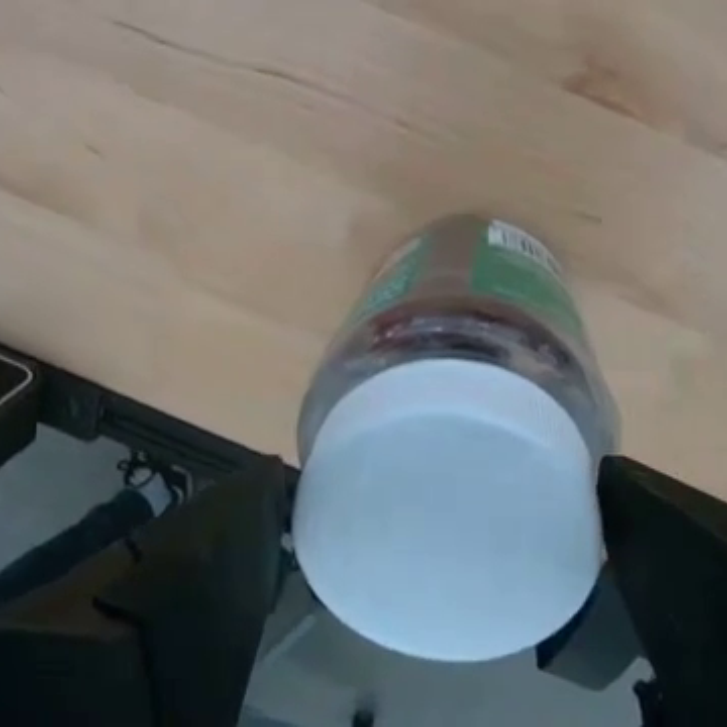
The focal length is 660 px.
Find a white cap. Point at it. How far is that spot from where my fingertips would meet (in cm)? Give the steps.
Where the fingertips would meet: at (450, 480), depth ≈ 10.9 cm
White cap: at (447, 528), depth ≈ 9.4 cm
Ahead = object depth − fingertip depth = 9.4 − 10.9 = -1.5 cm
Right of the fingertips ≈ -0.2 cm
Down from the fingertips ≈ 0.4 cm
Total distance = √(ahead² + right² + down²) = √((-1.5)² + (-0.2)² + 0.4²) = 1.6 cm
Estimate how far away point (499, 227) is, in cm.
18.4
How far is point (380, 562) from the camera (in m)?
0.095
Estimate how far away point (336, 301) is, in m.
0.212
